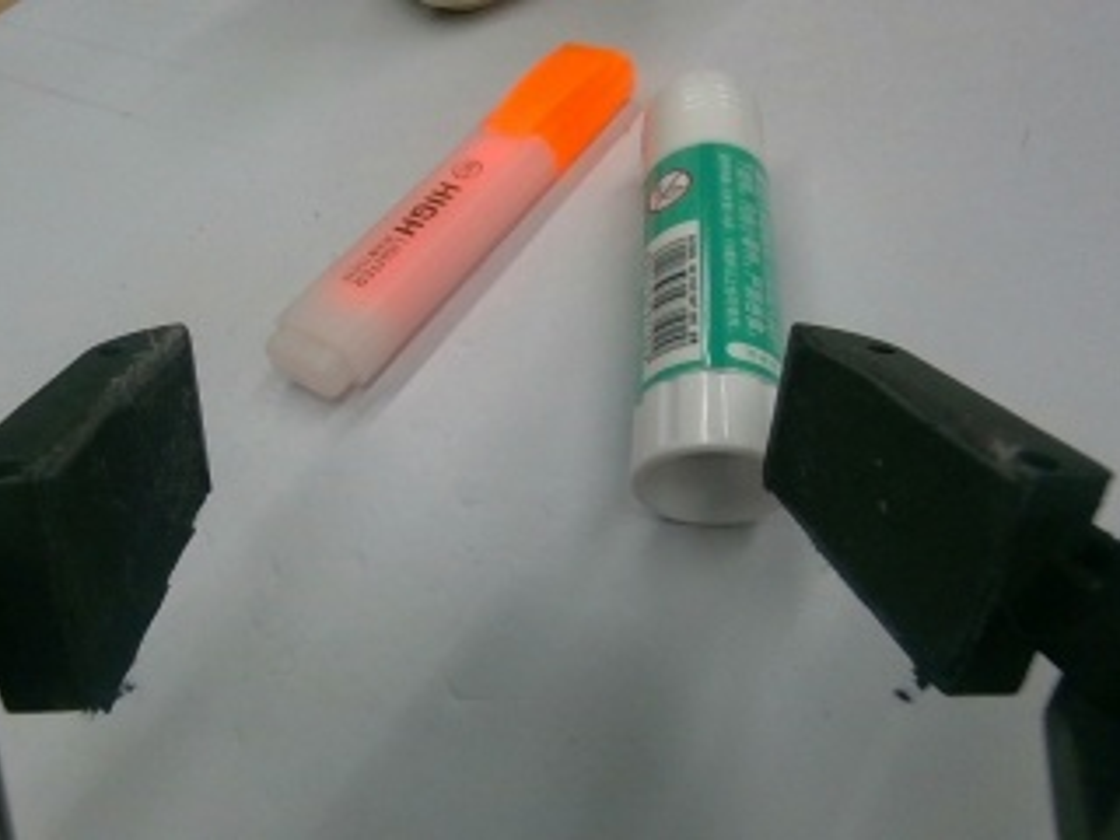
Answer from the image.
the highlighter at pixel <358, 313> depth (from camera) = 16.0 centimeters
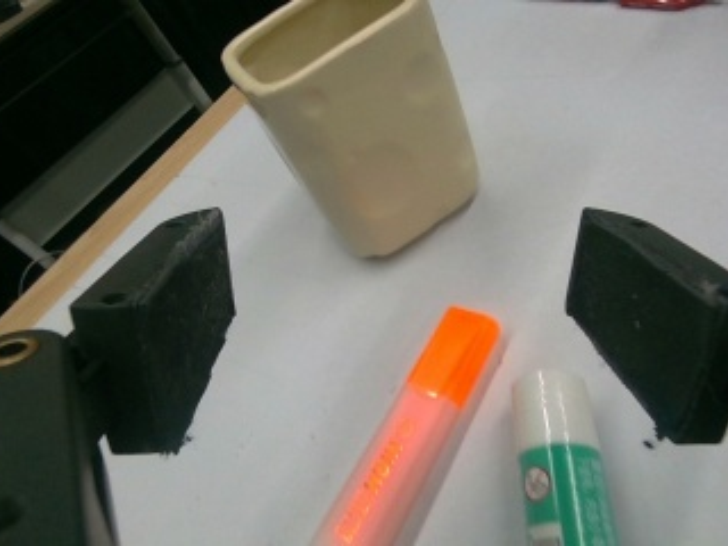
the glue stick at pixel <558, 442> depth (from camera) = 14.8 centimeters
